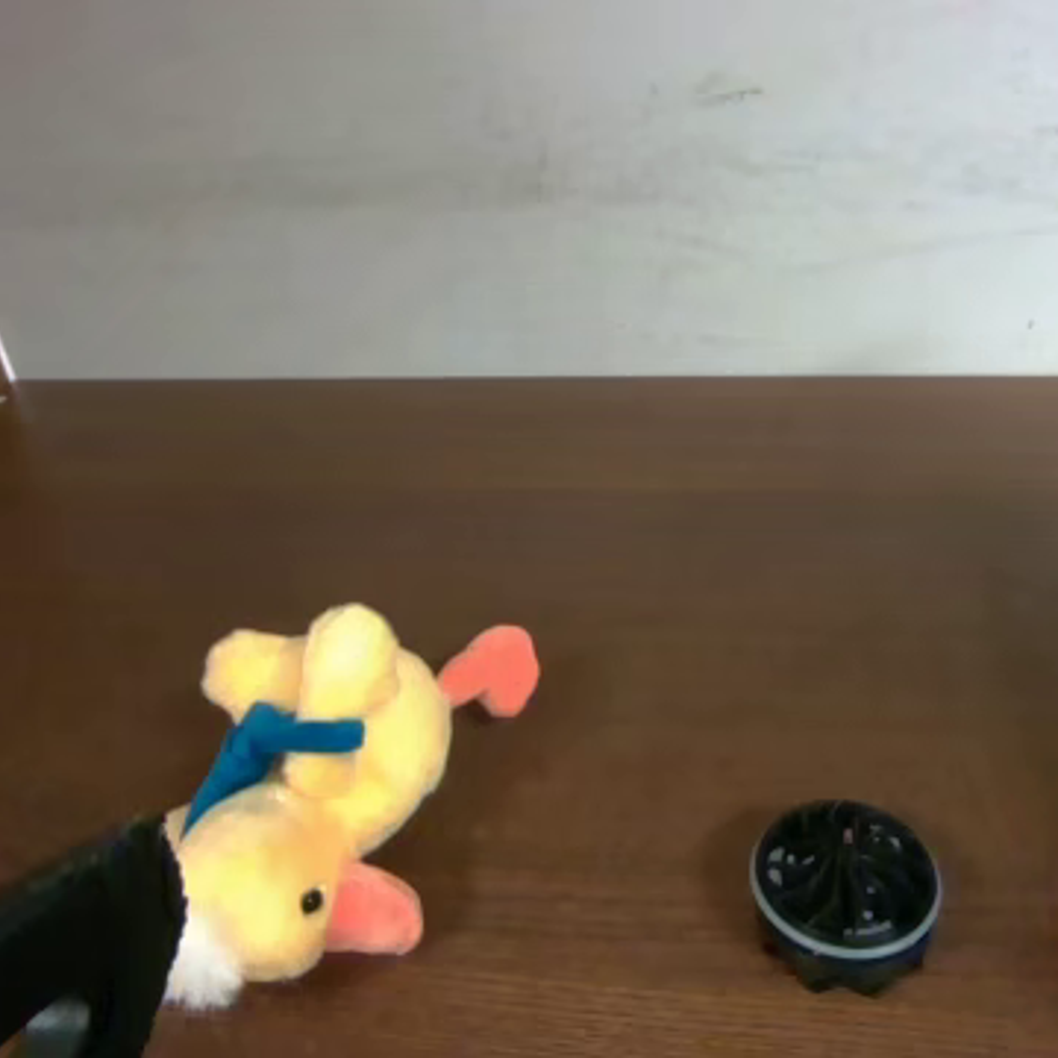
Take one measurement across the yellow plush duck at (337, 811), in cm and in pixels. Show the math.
Real span ≈ 9.8 cm
Opposite edges: (300, 972), (383, 620)
Apparent span = √((383 - 300)² + (972 - 620)²) = 362 px
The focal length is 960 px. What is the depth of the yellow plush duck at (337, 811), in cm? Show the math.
Depth = focal length × real span / apparent span = 960 × 9.8 / 362 = 26.0 cm
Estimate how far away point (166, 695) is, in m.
0.383
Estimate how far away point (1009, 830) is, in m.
0.303
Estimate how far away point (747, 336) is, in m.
0.610
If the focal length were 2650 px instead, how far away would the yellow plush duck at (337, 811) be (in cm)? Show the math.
Depth = focal length × real span / apparent span = 2650 × 9.8 / 362 = 71.7 cm
